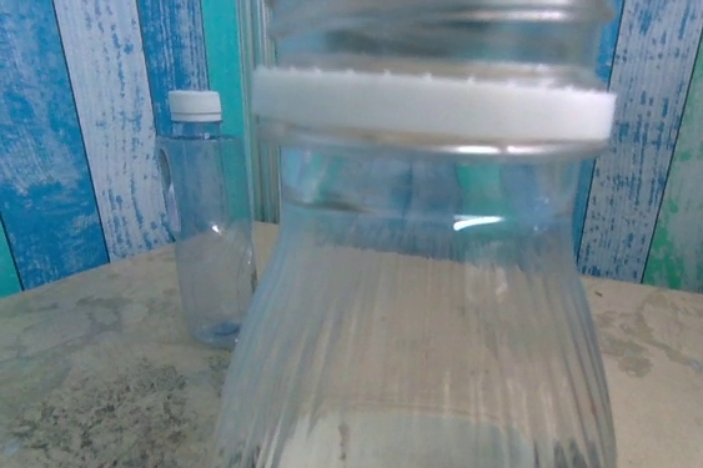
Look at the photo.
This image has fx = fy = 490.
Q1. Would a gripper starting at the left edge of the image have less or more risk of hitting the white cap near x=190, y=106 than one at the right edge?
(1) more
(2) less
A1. 1

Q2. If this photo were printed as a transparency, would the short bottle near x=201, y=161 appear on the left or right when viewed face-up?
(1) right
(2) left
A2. 2

